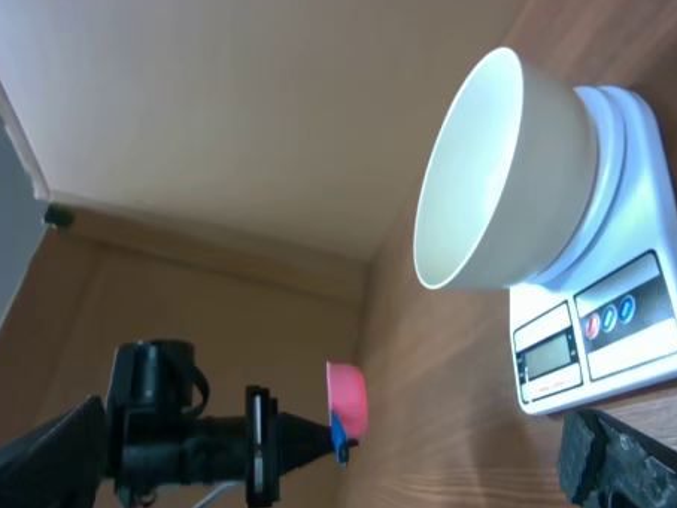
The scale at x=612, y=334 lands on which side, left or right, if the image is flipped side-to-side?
left

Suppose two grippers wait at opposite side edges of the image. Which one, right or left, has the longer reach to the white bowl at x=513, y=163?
left

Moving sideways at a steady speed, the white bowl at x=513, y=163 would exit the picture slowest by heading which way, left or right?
left

